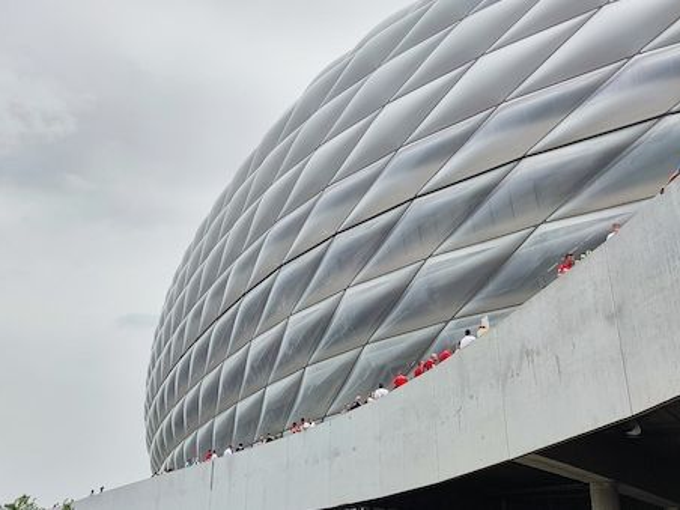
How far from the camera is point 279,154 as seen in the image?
92.4 feet

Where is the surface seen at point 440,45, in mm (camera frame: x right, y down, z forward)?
(2741, -5732, 21173)

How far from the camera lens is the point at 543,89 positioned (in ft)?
54.6

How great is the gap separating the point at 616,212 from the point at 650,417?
6.12m

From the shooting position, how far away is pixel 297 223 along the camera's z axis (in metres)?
23.5

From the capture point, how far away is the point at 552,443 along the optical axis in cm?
789

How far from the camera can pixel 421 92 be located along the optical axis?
2035 cm

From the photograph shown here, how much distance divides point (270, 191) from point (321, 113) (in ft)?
11.0

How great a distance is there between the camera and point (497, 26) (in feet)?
63.4

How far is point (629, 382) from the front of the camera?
6.84 metres

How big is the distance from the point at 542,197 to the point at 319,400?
7982 millimetres

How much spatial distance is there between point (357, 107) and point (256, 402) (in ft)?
31.1

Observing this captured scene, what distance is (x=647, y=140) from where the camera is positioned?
14403 millimetres

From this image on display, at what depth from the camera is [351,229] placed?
20.3 m

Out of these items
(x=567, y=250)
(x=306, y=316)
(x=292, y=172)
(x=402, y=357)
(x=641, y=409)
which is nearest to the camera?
(x=641, y=409)

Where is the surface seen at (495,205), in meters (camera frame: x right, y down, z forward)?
(3.29, -1.05, 16.29)

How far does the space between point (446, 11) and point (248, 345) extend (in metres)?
11.9

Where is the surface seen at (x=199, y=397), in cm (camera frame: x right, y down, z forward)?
(-545, 554, 3002)

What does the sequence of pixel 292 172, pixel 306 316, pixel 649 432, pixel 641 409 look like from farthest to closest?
pixel 292 172
pixel 306 316
pixel 649 432
pixel 641 409

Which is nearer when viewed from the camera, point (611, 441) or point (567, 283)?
point (567, 283)

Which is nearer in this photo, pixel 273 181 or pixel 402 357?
pixel 402 357

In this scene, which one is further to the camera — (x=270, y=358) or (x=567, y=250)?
(x=270, y=358)

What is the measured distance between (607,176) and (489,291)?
10.5 ft
